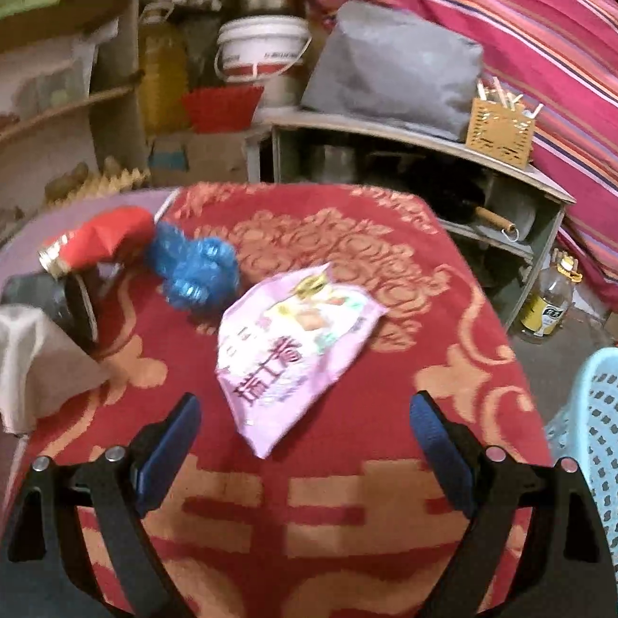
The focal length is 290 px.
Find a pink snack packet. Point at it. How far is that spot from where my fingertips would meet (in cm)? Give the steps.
Where the fingertips would meet: pixel (306, 392), depth ≈ 12.9 cm
Pink snack packet: pixel (294, 342), depth ≈ 15.6 cm
Forward = object depth - fingertip depth = 15.6 - 12.9 = 2.7 cm
Right of the fingertips ≈ -0.7 cm
Down from the fingertips ≈ -2.0 cm
Distance = √(forward² + right² + down²) = √(2.7² + (-0.7)² + (-2.0)²) = 3.4 cm
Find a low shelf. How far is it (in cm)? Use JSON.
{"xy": [469, 157], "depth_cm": 48.2}
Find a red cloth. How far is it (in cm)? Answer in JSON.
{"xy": [351, 499], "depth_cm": 11.5}
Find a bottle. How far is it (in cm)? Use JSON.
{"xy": [545, 304], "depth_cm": 73.0}
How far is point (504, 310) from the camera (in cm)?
72.1
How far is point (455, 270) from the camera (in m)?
0.24
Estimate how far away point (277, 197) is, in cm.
34.5
